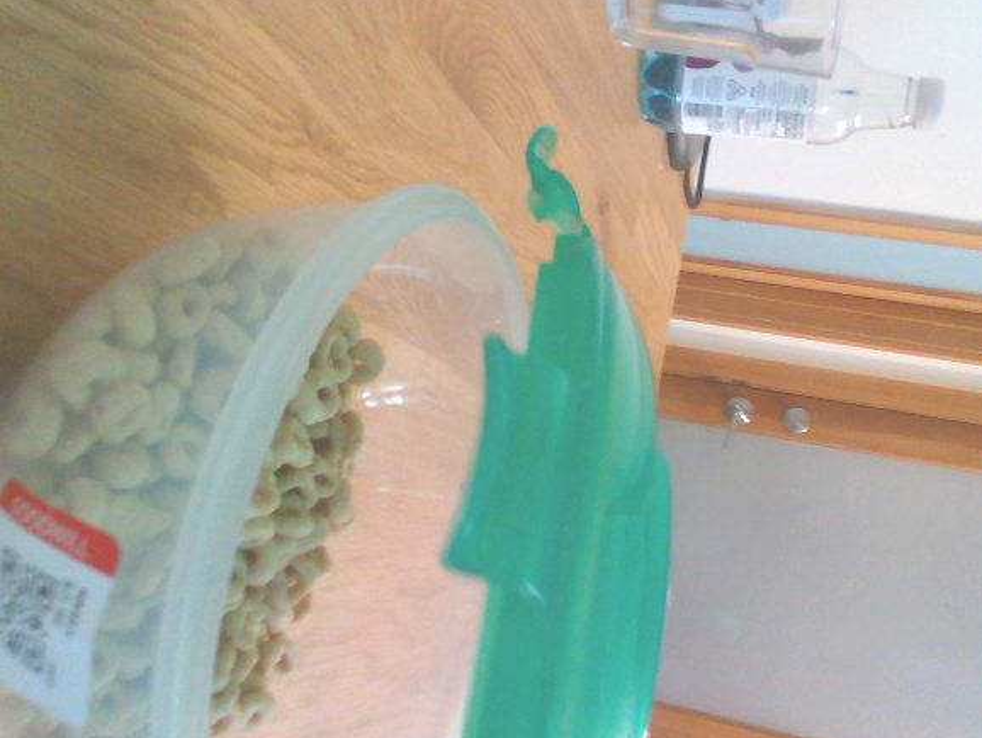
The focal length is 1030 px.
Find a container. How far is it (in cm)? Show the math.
Position in the image: (756, 14)
Endpoints: (610, 19), (840, 19)
Size in the image = 840 - 610 = 230 px
Real size ~ 13.5 cm
Distance from the camera = focal length * real size / size in the image = 1030 * 13.5 / 230 = 60.5 cm
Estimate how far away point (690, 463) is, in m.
2.61
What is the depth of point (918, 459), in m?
2.43
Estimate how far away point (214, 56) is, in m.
0.27
